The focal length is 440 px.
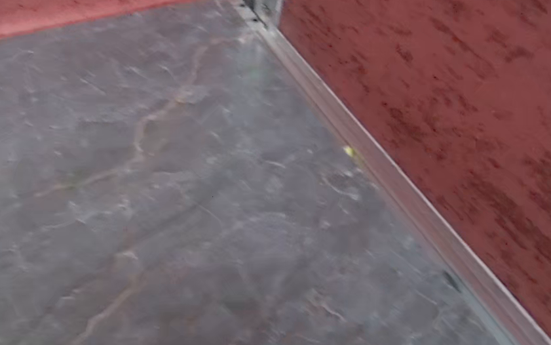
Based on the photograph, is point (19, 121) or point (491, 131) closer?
point (19, 121)

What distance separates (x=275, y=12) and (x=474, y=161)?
267mm

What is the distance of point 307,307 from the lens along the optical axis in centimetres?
25.7

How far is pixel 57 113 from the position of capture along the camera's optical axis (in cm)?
31.8

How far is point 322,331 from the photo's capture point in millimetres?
249

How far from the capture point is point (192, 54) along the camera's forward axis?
1.286 ft

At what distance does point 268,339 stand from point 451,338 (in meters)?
0.100

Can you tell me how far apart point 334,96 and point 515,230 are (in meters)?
0.191

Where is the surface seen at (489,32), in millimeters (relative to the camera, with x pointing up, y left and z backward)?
(80, -128, -329)

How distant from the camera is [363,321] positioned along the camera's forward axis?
25.9 cm

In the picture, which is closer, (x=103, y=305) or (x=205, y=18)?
(x=103, y=305)

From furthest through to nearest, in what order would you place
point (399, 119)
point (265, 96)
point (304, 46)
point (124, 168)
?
1. point (304, 46)
2. point (399, 119)
3. point (265, 96)
4. point (124, 168)

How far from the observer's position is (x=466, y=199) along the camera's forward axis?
1.206 feet

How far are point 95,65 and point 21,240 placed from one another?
6.72 inches

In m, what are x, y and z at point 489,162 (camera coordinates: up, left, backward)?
(0.003, -0.139, -0.347)

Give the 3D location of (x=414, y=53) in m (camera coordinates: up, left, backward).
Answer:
(0.082, -0.098, -0.381)

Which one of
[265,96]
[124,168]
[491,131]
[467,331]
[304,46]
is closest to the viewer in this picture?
[467,331]

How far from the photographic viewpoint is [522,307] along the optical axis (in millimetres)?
346

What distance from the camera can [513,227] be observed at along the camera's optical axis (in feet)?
1.119

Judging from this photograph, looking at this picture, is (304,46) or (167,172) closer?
(167,172)

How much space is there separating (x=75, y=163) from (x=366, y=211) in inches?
7.89

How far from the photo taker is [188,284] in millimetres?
250

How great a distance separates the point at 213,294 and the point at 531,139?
21.6 cm
